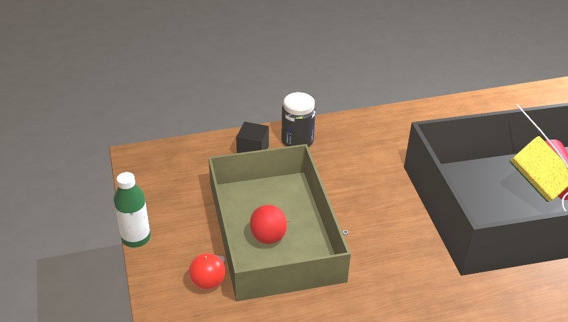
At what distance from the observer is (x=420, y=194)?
1.395 meters

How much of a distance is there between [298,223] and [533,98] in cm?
71.1

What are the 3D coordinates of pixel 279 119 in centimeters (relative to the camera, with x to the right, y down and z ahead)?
(-1.8, -17.7, 293.9)

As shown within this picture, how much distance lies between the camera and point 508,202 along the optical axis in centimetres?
139.4

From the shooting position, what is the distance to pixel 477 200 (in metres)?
1.395

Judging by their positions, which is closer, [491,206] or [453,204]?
[453,204]

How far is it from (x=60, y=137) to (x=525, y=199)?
1.991 m

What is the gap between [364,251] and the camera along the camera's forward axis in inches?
50.82

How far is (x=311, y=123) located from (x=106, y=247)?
118.6cm

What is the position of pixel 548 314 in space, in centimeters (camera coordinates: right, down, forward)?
(45.3, 26.3, 119.1)

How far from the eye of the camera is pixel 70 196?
2.564 meters

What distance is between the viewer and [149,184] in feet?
4.647

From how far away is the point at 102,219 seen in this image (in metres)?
2.477

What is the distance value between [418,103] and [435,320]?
0.622m

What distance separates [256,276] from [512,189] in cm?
58.6

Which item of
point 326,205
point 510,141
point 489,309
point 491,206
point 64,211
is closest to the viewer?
point 489,309

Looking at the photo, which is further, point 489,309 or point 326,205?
point 326,205

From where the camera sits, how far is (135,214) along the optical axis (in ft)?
4.054

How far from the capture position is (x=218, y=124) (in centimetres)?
290.4

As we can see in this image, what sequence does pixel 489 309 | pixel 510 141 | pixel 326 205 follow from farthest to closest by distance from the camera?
1. pixel 510 141
2. pixel 326 205
3. pixel 489 309

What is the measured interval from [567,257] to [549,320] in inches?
6.28

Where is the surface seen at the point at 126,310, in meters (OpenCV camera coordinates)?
(-0.494, 0.467, 2.184)
